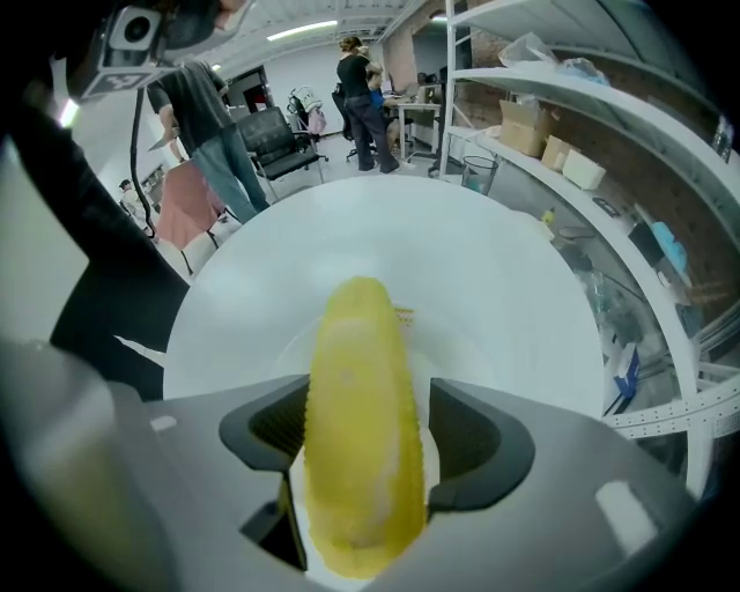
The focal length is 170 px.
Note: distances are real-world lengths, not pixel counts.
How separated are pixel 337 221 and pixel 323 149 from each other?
3792 mm

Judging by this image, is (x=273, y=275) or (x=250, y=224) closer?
(x=273, y=275)

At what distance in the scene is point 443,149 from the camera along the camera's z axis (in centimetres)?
113.1

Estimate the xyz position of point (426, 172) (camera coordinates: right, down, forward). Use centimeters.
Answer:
(62.1, -138.4, 173.3)

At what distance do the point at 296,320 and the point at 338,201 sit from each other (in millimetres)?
179

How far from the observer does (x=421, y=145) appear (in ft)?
7.943

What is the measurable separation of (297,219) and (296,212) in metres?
0.019

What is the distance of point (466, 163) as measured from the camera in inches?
34.20

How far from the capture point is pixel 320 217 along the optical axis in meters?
0.226

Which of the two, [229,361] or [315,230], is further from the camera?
[315,230]

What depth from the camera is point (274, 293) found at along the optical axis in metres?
0.183

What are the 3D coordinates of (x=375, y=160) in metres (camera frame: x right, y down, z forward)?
(0.040, -1.787, 2.016)

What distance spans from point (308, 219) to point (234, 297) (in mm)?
142

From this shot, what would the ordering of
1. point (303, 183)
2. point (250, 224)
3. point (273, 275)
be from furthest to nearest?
point (303, 183)
point (250, 224)
point (273, 275)

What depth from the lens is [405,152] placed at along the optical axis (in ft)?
6.767

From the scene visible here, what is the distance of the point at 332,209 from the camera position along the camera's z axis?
0.231 meters

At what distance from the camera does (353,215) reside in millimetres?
221

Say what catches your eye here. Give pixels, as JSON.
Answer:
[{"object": "cob", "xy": [359, 428]}]
